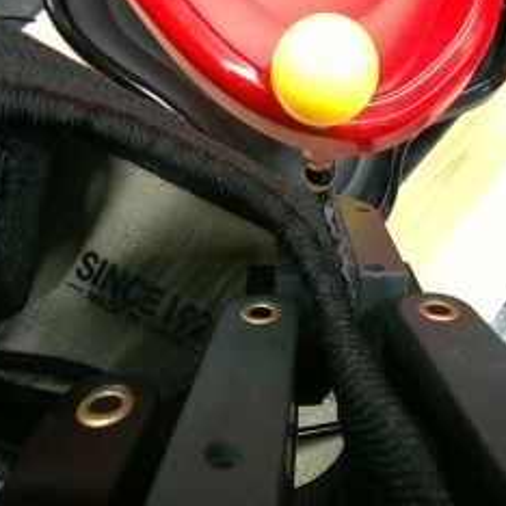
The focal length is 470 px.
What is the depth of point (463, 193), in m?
0.476
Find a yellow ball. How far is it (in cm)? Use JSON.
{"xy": [325, 57], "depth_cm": 12.5}
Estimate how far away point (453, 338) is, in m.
0.072
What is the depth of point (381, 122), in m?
0.160
